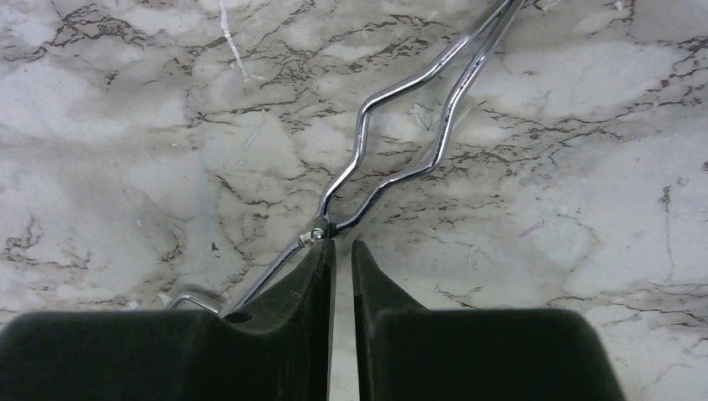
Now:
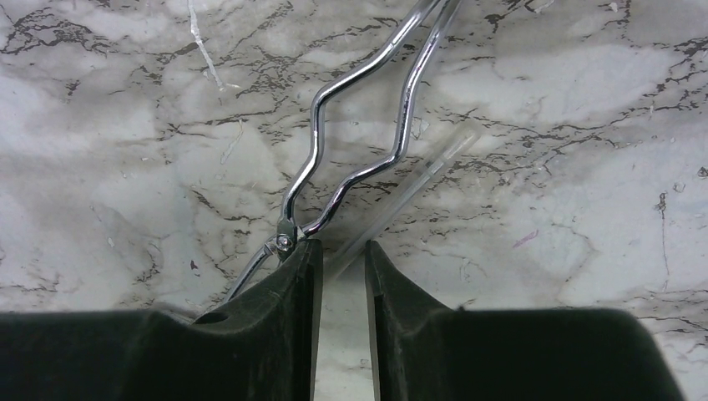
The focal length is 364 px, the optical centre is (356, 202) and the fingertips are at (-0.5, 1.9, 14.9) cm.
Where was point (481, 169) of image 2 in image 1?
[489, 159]
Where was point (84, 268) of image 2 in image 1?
[114, 247]
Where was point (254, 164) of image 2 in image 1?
[274, 152]
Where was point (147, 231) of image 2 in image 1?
[172, 213]
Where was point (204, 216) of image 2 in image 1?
[225, 200]
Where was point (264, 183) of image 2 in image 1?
[283, 169]
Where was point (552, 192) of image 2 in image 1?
[557, 183]
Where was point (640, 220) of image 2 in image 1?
[645, 212]
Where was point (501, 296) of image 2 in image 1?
[507, 284]
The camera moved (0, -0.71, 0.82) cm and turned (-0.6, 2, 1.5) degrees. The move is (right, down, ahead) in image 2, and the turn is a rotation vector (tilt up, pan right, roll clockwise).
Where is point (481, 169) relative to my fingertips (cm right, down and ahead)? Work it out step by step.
Same point in image 1: (489, 159)
Lens distortion: small
Corrected for the turn = (489, 159) rotated by (0.6, -2, -1.5) degrees = (474, 152)
Shift in y = 152 - 169 = -17 px
Pixels from centre = 152 - 202 = -50 px
Depth = (focal length * move down - pixels from centre * move ahead) / shift = (364 * (-0.71) - (-50) * 0.82) / (-17) = (-258.44 - (-41)) / (-17) = -217.44 / (-17) = 12.8 cm
Right of the camera = (x - centre x) * depth / focal length = (481 - 356) * 12.8 / 364 = 4.4 cm
Down from the camera = (y - centre y) * depth / focal length = (169 - 202) * 12.8 / 364 = -1.2 cm
Offset = (right, down, depth) - fingertips = (4.4, -1.2, 12.8) - (-0.5, 1.9, 14.9) = (4.9, -3.1, -2.1) cm
Would the fingertips close on that exact spot? no
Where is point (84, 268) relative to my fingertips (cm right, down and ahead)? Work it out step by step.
Same point in image 1: (114, 247)
Lens distortion: small
Corrected for the turn = (114, 247) rotated by (0.6, -2, -1.5) degrees = (97, 251)
Shift in y = 251 - 268 = -17 px
Pixels from centre = 251 - 202 = 49 px
Depth = (focal length * move down - pixels from centre * move ahead) / shift = (364 * (-0.71) - 49 * 0.82) / (-17) = (-258.44 - 40.18) / (-17) = -298.62 / (-17) = 17.6 cm
Right of the camera ≈ -13.4 cm
Down from the camera ≈ 3.2 cm
Offset = (right, down, depth) - fingertips = (-13.4, 3.2, 17.6) - (-0.5, 1.9, 14.9) = (-12.9, 1.3, 2.7) cm
Would the fingertips close on that exact spot? no
